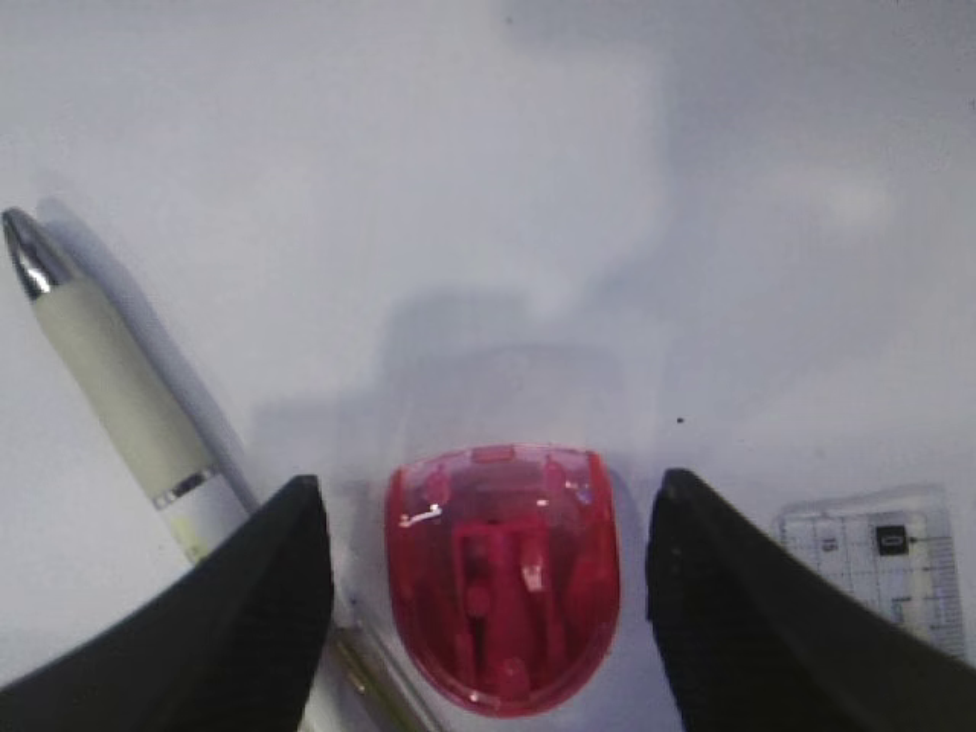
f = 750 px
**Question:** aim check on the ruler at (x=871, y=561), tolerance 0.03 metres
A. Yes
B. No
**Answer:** B

